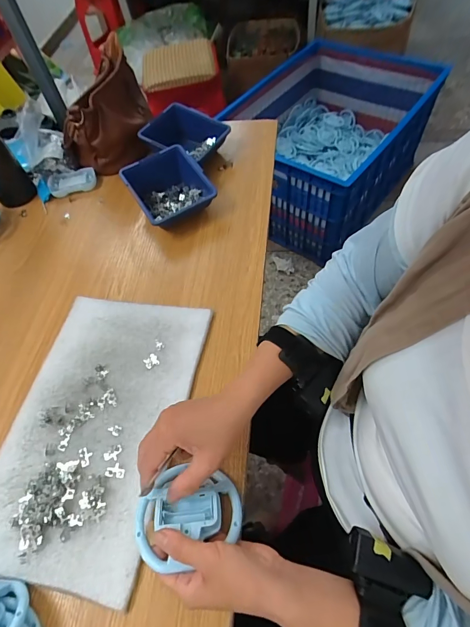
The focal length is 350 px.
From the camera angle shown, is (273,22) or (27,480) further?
(273,22)

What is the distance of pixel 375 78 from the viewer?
144.1 centimetres

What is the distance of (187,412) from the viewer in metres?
0.350

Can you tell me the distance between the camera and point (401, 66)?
4.593ft

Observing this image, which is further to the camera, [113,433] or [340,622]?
[113,433]

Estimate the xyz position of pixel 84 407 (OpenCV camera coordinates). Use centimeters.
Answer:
(-18.9, 11.8, 43.7)

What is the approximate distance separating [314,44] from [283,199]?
709 millimetres

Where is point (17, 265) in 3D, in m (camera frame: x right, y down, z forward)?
(-0.370, -0.082, 0.593)

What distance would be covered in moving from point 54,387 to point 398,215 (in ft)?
1.463

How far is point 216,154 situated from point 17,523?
2.111ft

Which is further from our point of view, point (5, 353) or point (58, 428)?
point (5, 353)

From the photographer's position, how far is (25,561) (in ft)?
1.159

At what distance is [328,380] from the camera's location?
39.0 cm

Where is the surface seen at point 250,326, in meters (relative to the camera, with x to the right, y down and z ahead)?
(0.021, 0.018, 0.486)

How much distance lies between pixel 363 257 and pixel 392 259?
45 millimetres

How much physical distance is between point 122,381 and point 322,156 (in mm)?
1350

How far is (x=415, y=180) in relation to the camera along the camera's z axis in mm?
280

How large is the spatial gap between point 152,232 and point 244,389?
0.359m

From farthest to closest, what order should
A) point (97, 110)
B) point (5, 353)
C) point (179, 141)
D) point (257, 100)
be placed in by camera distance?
1. point (257, 100)
2. point (179, 141)
3. point (97, 110)
4. point (5, 353)

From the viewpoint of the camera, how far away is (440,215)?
246 millimetres

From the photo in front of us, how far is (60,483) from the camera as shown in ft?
1.275

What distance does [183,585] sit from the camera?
302 millimetres

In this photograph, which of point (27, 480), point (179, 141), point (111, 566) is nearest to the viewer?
point (111, 566)
